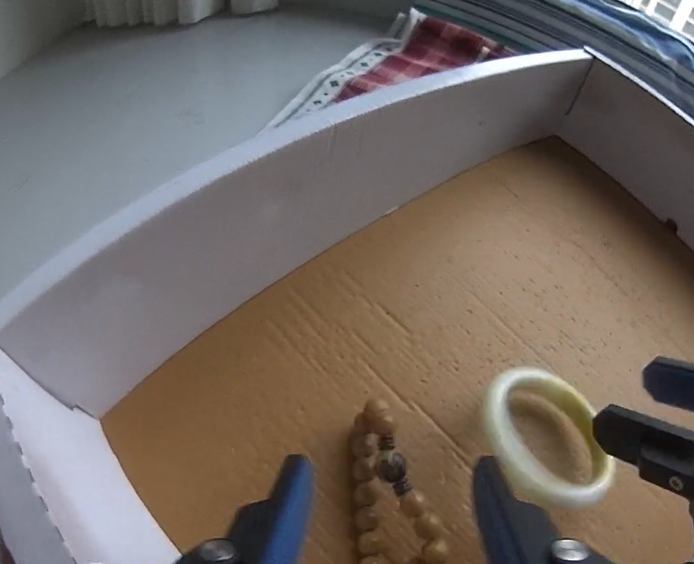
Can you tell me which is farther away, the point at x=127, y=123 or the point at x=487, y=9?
point at x=487, y=9
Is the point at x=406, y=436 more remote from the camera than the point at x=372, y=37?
no
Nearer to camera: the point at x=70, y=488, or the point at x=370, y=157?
point at x=70, y=488
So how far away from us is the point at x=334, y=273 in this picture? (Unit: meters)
0.255
